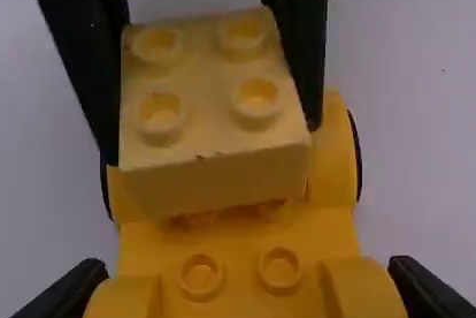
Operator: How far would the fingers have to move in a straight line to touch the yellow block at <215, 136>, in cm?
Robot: 3.6
